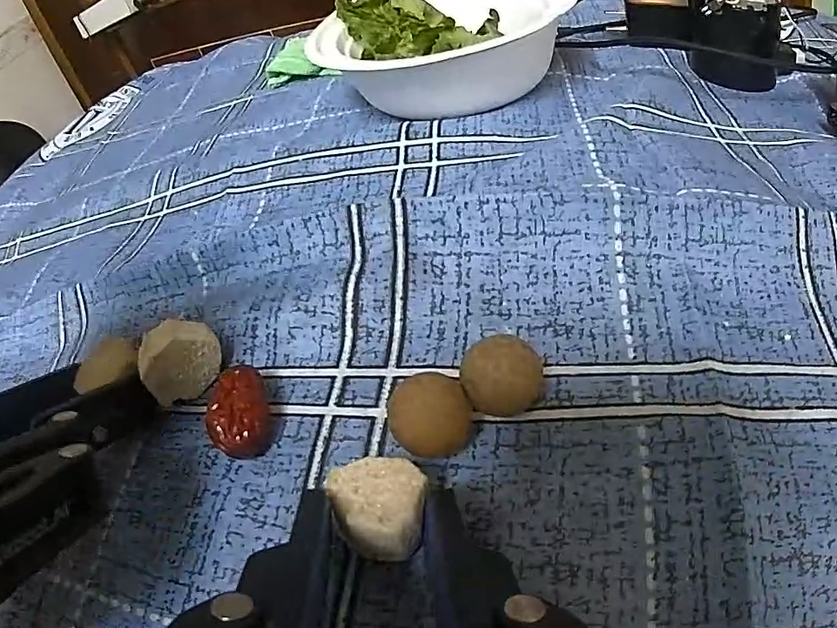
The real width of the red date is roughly 2 cm.
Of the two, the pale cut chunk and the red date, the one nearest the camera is the pale cut chunk.
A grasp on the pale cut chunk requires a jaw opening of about 2 cm.
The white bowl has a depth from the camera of 20 cm.
